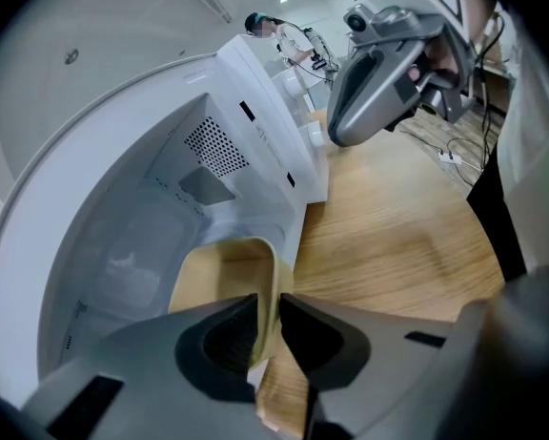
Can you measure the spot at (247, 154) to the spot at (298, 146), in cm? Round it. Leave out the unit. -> 6
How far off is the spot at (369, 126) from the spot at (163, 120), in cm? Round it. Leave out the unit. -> 14
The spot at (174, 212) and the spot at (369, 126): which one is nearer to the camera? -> spot at (369, 126)
